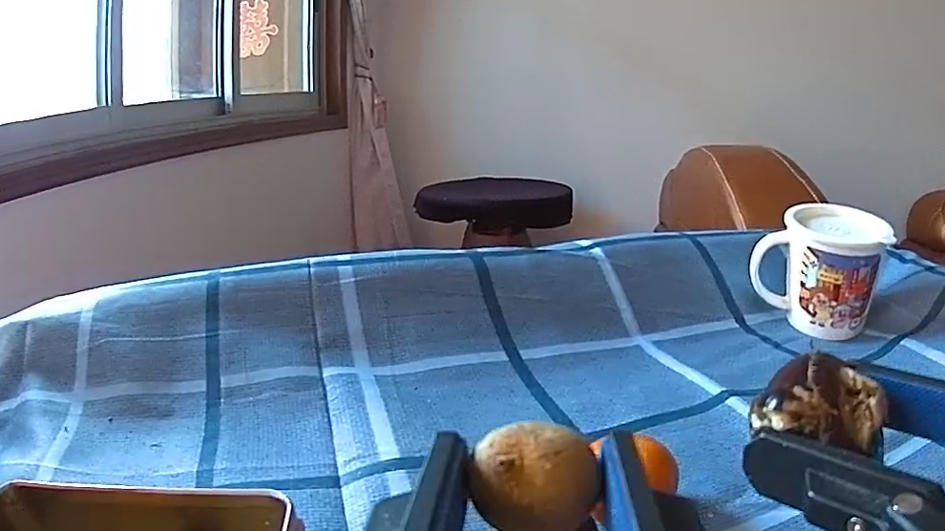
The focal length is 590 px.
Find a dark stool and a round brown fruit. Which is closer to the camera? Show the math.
Dark stool: pixel (498, 210), depth: about 207.9 cm
Round brown fruit: pixel (535, 477), depth: about 10.8 cm
Comparison: 10.8 < 207.9
Closer to the camera: round brown fruit
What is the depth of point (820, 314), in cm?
45.3
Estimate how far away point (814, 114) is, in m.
2.281
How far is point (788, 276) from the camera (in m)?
0.480
